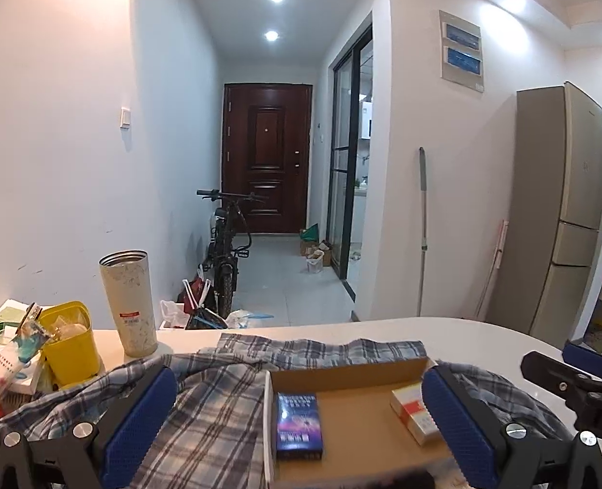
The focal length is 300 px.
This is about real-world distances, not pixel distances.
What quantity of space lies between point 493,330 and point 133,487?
0.723 metres

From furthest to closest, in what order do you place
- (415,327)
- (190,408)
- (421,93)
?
(421,93) → (415,327) → (190,408)

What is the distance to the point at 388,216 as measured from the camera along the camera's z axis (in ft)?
5.157

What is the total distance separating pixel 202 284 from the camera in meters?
1.751

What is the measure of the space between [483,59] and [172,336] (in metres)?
2.152

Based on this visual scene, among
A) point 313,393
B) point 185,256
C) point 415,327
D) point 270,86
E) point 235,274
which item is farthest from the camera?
point 270,86

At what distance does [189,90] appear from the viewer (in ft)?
6.762

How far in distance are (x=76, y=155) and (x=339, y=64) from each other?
2801mm

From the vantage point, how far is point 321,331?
54.8cm

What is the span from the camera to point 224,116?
12.483 ft

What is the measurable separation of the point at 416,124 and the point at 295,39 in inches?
84.65

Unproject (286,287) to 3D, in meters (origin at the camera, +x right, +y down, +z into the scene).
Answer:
(-0.125, 0.375, 2.578)

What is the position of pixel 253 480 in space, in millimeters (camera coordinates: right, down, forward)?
(-50, 239, 232)

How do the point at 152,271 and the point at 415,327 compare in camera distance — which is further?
the point at 152,271

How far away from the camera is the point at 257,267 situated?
9.950 feet

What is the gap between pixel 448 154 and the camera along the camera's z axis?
4.979 feet

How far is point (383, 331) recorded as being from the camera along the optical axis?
0.557m

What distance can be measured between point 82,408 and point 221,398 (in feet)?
0.626

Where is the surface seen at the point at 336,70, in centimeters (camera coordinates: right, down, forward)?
(39.3, -197.0, 292.8)

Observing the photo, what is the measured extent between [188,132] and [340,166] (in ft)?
4.734

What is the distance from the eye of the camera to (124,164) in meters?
1.133

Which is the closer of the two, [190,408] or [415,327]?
[190,408]
